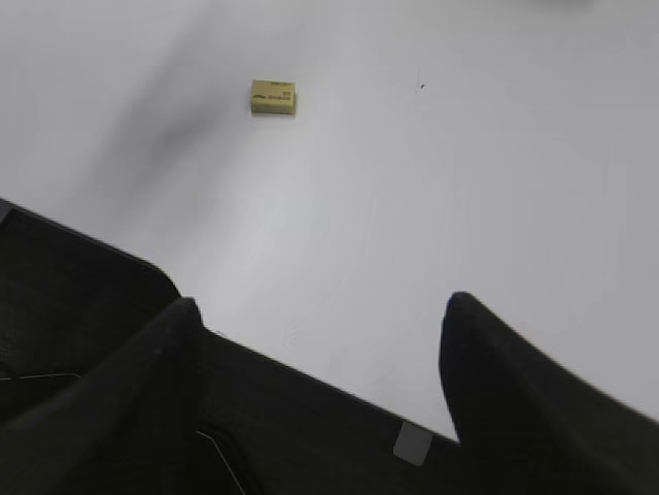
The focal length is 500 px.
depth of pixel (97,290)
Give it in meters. The camera is 1.028m from pixel (97,290).
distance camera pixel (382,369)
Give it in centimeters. Approximately 30.7cm.
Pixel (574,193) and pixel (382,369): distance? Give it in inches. Somewhere around 7.4in.
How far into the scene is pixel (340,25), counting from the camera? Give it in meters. 0.410m, roughly.
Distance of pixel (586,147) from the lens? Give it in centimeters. Looks like 37.6cm.
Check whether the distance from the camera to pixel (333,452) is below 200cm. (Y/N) Y
